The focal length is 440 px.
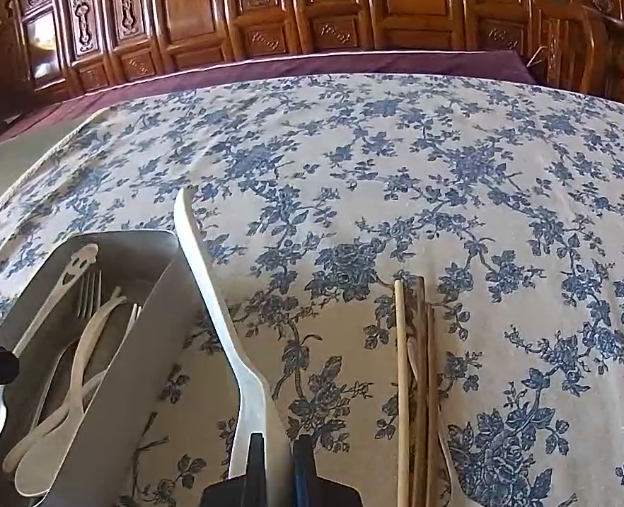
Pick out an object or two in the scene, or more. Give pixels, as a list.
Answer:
- white spoon [223,325]

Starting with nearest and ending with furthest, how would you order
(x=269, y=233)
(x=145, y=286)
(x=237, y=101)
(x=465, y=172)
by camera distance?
1. (x=145, y=286)
2. (x=269, y=233)
3. (x=465, y=172)
4. (x=237, y=101)

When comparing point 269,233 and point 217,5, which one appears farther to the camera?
point 217,5

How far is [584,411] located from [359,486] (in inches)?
5.47

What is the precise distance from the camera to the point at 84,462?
17.5 cm

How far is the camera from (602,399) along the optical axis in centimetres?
20.7

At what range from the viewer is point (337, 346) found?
0.263 meters

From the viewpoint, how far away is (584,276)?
28.2 cm

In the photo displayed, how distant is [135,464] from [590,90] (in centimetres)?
84.1

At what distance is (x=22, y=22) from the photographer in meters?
1.387

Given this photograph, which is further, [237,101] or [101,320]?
[237,101]

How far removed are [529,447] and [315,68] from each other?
1.069 m

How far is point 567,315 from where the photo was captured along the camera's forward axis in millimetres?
258

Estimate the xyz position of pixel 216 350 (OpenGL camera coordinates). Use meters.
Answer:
(-0.062, -0.062, -0.273)

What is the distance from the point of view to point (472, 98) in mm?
547

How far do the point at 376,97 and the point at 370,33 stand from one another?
2.484 feet

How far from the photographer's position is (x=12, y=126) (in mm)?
1463

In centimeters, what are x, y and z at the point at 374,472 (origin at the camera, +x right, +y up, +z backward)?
(3.3, -10.9, -19.8)
